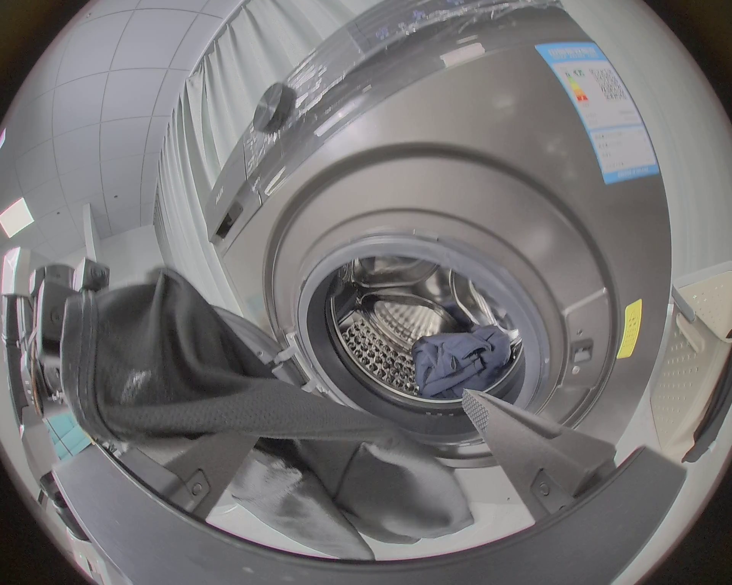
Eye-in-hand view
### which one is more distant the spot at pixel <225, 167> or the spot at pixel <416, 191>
the spot at pixel <225, 167>

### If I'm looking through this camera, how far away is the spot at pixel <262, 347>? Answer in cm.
around 28.8 centimeters

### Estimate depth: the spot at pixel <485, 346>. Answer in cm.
around 35.5 centimeters

